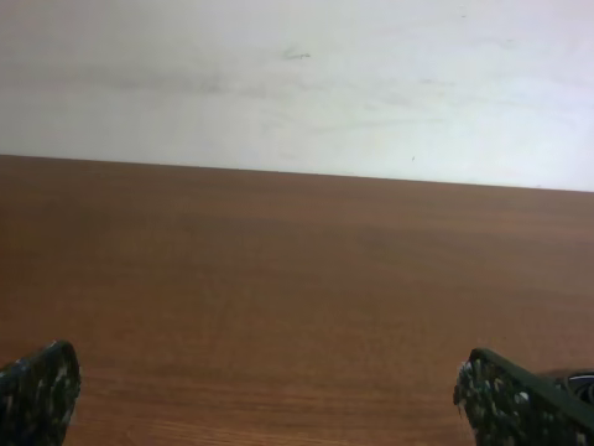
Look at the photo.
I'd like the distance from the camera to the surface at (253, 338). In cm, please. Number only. 33
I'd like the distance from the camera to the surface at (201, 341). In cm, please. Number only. 32
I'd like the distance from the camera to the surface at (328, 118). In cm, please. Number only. 59
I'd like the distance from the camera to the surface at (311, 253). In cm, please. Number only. 44
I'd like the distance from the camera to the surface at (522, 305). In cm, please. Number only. 38
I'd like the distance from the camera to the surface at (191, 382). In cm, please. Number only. 29
